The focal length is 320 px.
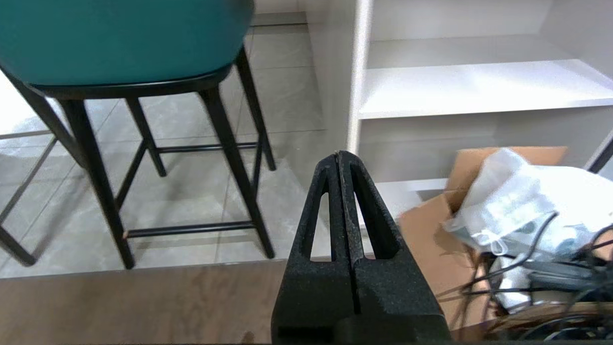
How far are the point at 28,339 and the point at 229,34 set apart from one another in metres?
0.87

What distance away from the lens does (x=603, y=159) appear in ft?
2.40

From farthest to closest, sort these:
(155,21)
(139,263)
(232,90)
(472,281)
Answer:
(232,90) → (139,263) → (472,281) → (155,21)

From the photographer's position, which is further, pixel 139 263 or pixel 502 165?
pixel 139 263

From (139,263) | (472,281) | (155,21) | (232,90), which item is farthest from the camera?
(232,90)

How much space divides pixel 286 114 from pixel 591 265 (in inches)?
45.39

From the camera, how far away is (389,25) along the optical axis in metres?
0.83

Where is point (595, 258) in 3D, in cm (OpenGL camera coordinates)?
(50.6, -15.0, -54.6)

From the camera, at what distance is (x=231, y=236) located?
0.97 metres

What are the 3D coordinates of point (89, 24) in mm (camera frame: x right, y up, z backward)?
(-301, 205, -447)

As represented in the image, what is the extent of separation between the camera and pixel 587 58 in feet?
2.37

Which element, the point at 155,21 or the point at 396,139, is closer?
the point at 155,21

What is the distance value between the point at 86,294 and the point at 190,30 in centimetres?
77.2

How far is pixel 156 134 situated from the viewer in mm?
1364

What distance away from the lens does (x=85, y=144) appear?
668mm

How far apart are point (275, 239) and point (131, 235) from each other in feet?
1.26

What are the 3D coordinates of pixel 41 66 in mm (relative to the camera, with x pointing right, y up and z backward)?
(-408, 164, -498)

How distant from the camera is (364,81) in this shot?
69.7 cm

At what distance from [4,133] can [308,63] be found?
4.714 feet

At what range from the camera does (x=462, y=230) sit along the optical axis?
664 millimetres

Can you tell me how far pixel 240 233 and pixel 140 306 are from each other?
0.32 metres

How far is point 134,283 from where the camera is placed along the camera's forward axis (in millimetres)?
875

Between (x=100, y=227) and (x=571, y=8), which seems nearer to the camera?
(x=571, y=8)
